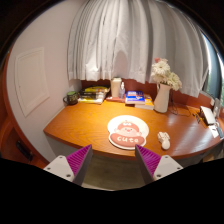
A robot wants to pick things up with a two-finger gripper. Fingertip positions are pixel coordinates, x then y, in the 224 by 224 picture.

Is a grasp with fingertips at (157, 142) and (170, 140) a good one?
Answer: Yes

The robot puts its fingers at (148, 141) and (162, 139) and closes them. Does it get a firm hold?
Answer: No

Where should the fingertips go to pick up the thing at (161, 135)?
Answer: [[158, 142], [170, 140]]

